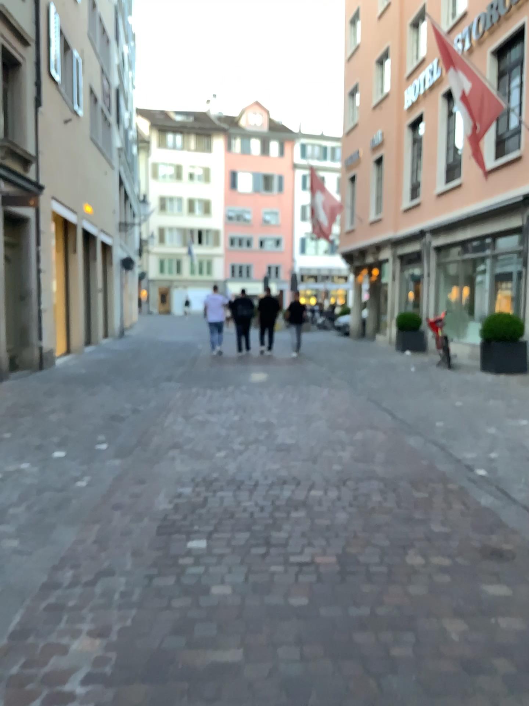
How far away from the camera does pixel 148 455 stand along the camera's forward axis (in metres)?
4.97

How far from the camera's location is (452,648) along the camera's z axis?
2.19 metres

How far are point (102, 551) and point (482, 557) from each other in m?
1.94

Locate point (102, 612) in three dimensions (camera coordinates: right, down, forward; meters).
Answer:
(-0.67, 1.11, 2.47)

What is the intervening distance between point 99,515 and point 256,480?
1.15m

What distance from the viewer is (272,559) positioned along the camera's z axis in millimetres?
2949

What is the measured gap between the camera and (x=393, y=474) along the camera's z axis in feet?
14.6

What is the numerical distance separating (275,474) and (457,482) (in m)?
1.31

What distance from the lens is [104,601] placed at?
2.57 m

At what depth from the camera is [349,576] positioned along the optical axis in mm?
2768

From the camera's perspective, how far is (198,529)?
335cm

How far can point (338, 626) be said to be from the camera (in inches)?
92.2

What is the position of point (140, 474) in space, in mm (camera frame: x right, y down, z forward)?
(-920, 965, 4445)

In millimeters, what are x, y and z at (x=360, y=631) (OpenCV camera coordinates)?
(378, 1109, 2303)

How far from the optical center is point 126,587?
2688 mm
